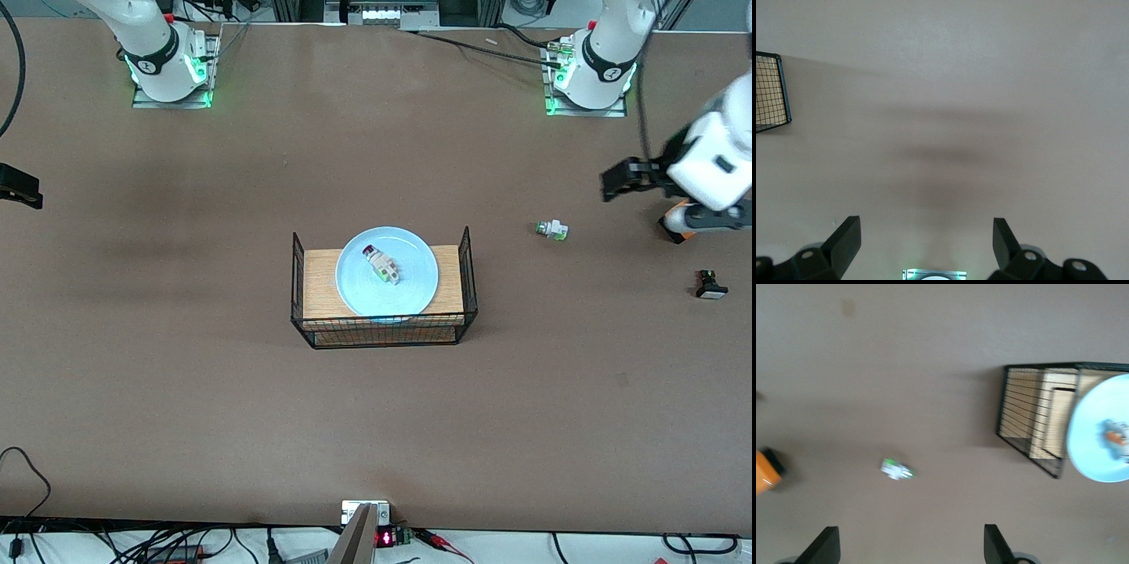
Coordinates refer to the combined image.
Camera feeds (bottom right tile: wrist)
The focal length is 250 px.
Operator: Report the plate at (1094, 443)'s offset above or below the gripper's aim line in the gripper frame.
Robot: 0.032 m up
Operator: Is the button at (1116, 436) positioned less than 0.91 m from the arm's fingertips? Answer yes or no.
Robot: yes
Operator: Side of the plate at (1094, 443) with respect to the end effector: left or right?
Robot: right
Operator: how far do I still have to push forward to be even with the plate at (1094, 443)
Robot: 0.255 m
